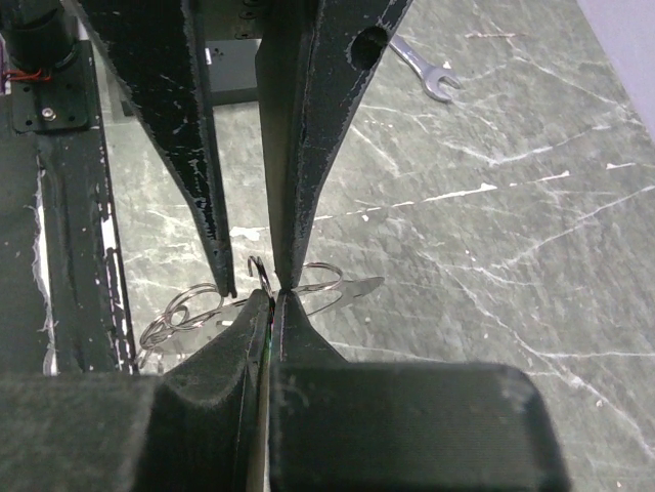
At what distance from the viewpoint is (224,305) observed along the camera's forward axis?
0.410m

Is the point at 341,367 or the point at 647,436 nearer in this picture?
the point at 341,367

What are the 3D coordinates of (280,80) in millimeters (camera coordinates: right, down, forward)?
(-12, -42, 111)

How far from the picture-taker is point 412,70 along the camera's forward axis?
0.577 meters

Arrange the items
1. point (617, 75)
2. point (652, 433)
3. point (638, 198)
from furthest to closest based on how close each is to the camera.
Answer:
point (617, 75)
point (638, 198)
point (652, 433)

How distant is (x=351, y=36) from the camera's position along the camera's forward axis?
8.8 cm

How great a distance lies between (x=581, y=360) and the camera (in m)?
0.501

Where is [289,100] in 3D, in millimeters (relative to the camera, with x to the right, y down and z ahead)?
(-9, -34, 104)

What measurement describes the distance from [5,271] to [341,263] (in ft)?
1.039

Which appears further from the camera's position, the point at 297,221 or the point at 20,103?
the point at 20,103

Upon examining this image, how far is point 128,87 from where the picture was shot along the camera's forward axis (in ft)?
0.270

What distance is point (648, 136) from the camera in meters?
0.641

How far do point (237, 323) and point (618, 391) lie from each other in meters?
0.533

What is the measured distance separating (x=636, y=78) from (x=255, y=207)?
0.578 m

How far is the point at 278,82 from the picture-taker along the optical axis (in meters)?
0.112

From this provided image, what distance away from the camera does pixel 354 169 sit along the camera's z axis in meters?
0.507

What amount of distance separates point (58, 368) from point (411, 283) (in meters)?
0.347

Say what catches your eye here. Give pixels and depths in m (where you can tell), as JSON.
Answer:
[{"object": "black rail", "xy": [73, 236], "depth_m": 0.404}, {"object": "thin dark keyring", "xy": [259, 270]}, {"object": "wrench", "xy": [426, 74], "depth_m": 0.576}]
